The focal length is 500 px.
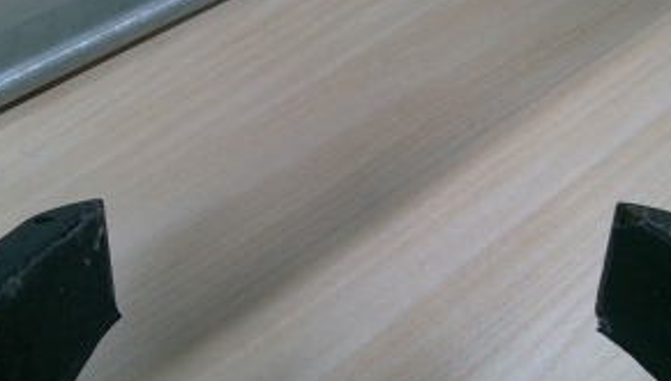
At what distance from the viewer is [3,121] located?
16.0 centimetres

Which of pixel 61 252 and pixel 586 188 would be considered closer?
pixel 61 252

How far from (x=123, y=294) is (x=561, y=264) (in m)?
0.130

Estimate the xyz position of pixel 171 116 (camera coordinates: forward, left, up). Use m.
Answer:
(0.166, 0.055, 0.025)

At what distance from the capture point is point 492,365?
5.50 inches

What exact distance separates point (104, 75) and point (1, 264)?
122 mm

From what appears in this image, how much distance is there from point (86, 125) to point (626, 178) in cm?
18.1

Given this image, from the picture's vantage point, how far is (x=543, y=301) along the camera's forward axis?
5.89 inches

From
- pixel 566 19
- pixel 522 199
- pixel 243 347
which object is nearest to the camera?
pixel 243 347

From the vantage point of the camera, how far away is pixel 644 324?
84 mm

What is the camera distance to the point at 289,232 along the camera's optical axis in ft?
0.498

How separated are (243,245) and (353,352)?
1.74 inches

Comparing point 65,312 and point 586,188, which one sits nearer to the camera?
point 65,312

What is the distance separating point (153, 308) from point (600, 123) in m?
0.161

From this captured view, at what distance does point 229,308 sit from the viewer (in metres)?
0.140

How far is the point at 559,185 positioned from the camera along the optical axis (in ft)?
0.551

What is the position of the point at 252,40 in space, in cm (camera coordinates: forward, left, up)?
(18.5, 3.1, 5.6)

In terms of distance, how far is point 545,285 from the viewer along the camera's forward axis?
15.2cm

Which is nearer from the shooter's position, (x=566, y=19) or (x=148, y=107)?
(x=148, y=107)

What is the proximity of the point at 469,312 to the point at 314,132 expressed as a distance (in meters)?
0.075

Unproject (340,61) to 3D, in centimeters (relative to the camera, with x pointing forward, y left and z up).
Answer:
(18.4, -0.1, 4.7)

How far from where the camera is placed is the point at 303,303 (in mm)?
142

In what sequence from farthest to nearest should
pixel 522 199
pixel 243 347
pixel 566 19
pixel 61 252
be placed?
1. pixel 566 19
2. pixel 522 199
3. pixel 243 347
4. pixel 61 252
